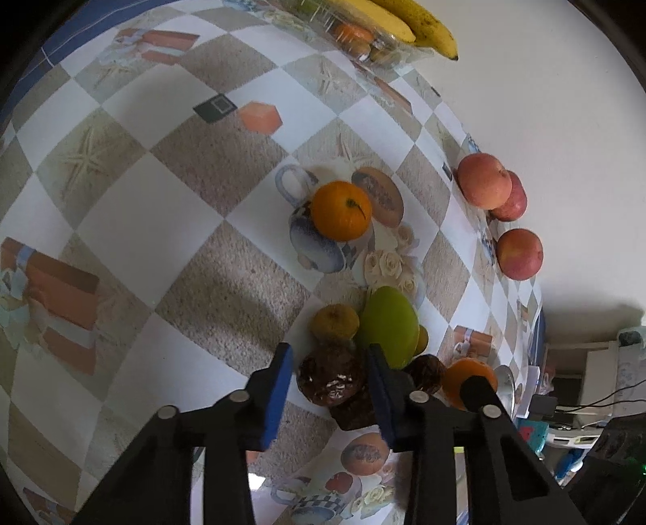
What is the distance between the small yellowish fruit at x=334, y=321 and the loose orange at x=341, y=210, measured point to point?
about 6.2cm
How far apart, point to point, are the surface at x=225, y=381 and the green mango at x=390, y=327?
about 9.7cm
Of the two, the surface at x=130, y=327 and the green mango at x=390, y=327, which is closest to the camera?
the surface at x=130, y=327
